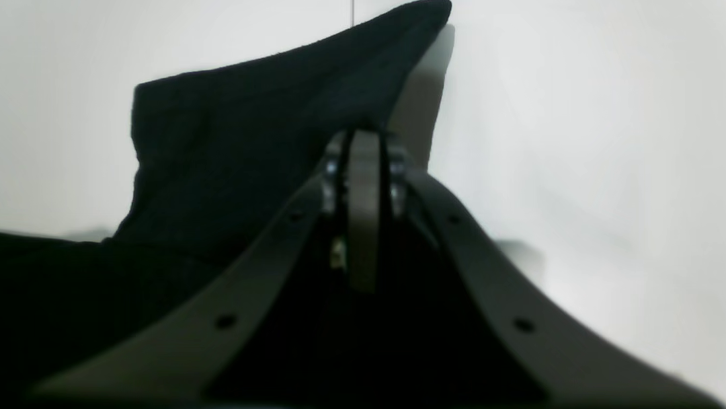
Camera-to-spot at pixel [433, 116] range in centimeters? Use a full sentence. The spot at pixel [433, 116] is at a depth of 17.1 centimetres.
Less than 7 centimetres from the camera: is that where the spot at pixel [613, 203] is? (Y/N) N.
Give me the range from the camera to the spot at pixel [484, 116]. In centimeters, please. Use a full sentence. The spot at pixel [484, 116] lies at roughly 16.5 centimetres from the camera.
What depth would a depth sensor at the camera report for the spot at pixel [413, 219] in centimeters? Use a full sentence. From the viewpoint of this photo, the spot at pixel [413, 219] is 9.2 centimetres away.
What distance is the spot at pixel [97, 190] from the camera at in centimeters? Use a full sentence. The range from the camera to the spot at pixel [97, 190] is 22.5 centimetres.
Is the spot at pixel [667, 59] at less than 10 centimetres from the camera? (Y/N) N.
